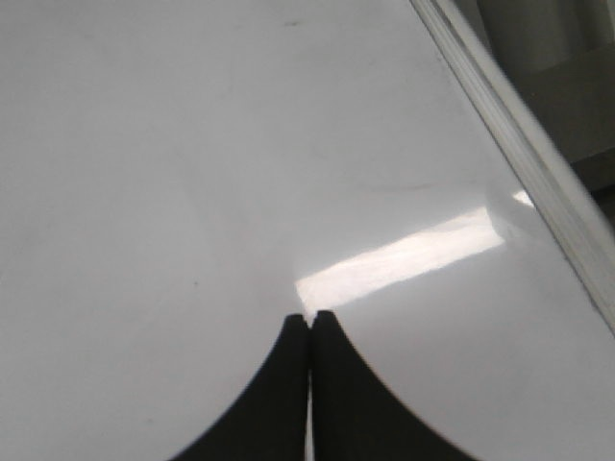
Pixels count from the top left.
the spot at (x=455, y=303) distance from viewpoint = 197 mm.
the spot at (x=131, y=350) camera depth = 238 mm.
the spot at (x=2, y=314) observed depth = 279 mm.
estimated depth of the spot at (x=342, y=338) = 97 mm.
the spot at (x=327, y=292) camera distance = 219 mm.
